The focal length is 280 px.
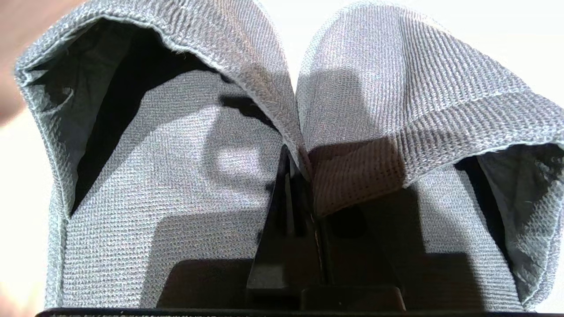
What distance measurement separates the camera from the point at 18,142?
360mm

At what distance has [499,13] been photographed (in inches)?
12.21

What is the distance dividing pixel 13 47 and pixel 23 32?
0.90 inches

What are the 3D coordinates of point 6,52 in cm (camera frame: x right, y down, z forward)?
(-34.0, -12.9, 34.4)

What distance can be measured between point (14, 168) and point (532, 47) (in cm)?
64.4

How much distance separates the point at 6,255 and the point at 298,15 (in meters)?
0.494

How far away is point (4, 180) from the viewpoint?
368 mm

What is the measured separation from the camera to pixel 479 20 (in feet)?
1.025

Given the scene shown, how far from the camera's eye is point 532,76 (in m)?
0.319

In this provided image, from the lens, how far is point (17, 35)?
0.339 metres

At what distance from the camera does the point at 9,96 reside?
35.2cm

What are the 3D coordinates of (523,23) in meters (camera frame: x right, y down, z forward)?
(0.262, -0.148, 0.310)

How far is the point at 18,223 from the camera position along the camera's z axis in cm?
37.4

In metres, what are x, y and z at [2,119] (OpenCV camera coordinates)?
(-0.358, -0.049, 0.356)

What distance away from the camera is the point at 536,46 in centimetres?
31.3
